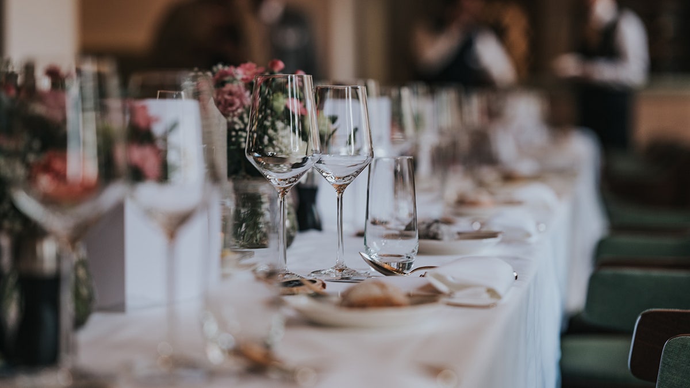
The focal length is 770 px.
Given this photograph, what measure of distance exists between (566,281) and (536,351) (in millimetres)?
1037

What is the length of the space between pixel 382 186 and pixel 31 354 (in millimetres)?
577

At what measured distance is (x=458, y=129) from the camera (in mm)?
2828

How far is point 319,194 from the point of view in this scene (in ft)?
5.49

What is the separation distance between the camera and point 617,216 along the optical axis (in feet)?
11.0

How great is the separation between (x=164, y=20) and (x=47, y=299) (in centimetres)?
816

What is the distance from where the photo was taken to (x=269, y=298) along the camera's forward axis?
28.0 inches

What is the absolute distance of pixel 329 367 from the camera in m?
0.68

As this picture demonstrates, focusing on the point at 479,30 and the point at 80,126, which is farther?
the point at 479,30

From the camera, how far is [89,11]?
29.7 ft

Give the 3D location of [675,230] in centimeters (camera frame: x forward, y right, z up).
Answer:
(286, 122, -14)

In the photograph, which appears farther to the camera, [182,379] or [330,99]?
[330,99]

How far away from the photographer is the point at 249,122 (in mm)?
1068

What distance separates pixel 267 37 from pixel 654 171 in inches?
142

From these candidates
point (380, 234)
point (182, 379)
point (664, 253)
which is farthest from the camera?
point (664, 253)

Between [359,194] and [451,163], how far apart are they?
1124 millimetres

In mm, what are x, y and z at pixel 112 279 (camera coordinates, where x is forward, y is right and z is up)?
(934, -282, -104)

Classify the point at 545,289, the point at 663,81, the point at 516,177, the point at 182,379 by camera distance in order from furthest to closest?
the point at 663,81
the point at 516,177
the point at 545,289
the point at 182,379

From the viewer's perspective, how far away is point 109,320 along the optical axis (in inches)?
34.5

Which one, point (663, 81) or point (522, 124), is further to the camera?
point (663, 81)

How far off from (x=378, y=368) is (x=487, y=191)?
176cm

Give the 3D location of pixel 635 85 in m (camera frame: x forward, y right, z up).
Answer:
(8.09, 3.05, 1.14)

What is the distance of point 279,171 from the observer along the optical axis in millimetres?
1081
